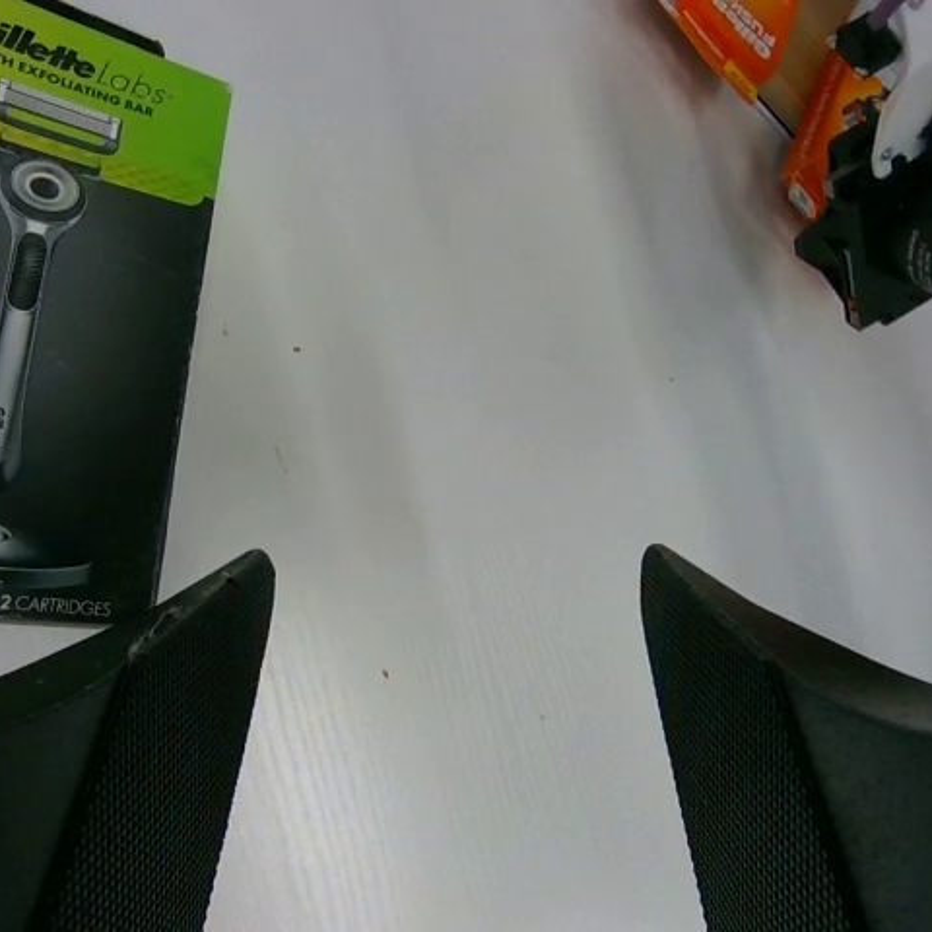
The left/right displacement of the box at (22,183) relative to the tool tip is 0.12 metres to the left.
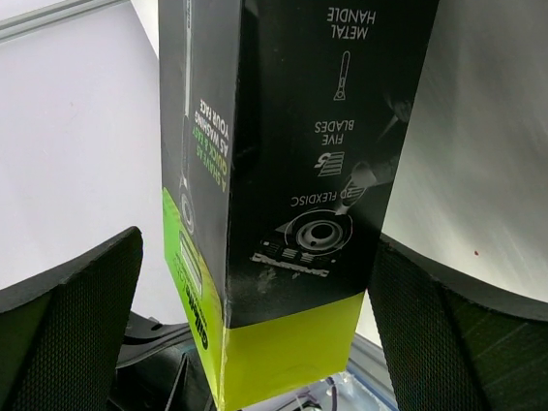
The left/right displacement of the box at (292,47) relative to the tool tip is 0.01 metres to the right.
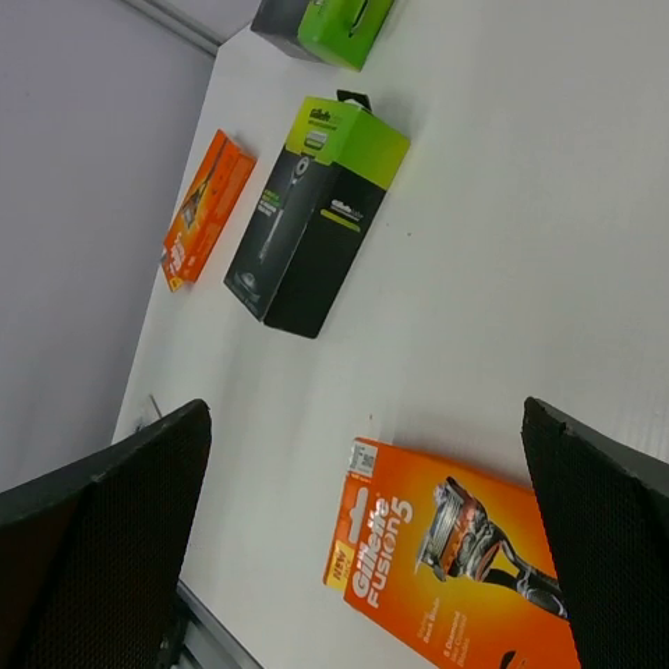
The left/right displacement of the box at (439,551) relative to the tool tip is 0.04 metres to the right.
